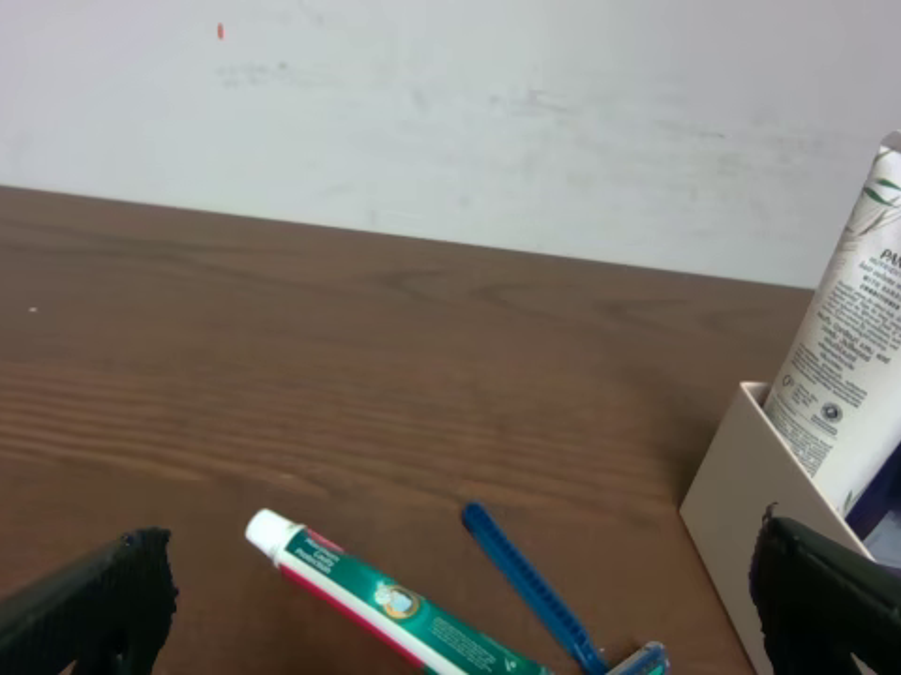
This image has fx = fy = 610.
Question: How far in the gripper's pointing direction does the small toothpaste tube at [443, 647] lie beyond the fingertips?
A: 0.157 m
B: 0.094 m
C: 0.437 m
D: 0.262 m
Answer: B

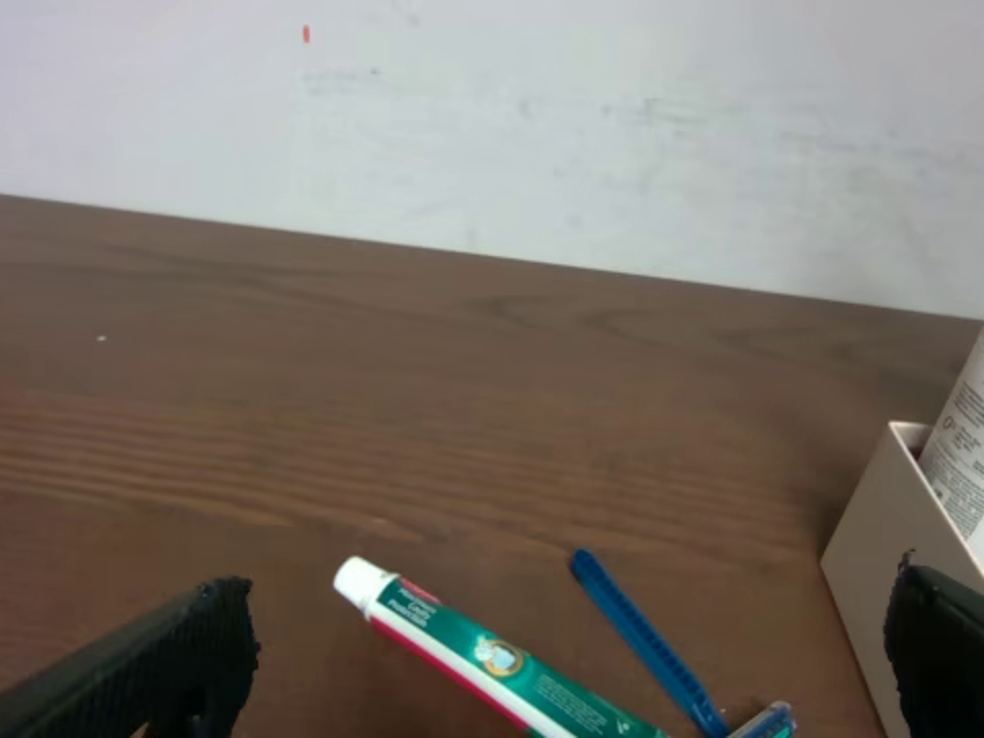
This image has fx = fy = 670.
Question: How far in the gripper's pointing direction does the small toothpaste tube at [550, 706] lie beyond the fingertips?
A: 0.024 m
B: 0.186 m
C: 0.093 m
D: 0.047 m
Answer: C

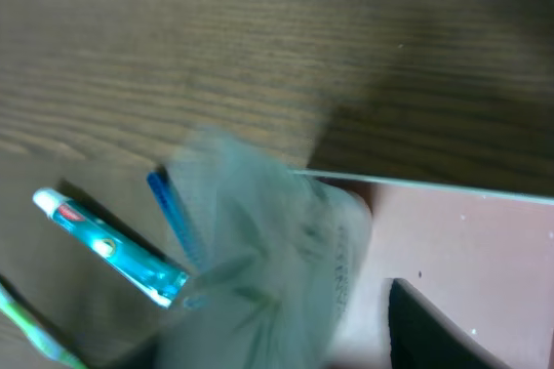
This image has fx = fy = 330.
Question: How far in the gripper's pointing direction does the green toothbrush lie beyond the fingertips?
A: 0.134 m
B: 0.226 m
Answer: A

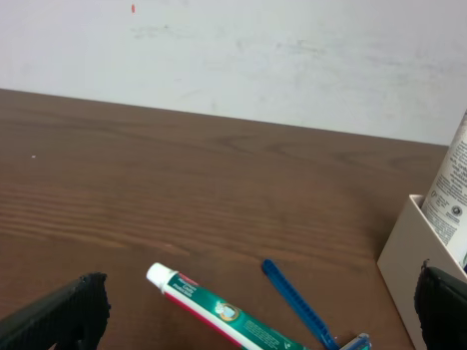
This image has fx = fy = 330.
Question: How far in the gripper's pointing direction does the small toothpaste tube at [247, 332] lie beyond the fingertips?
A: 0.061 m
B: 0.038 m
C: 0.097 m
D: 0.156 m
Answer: C

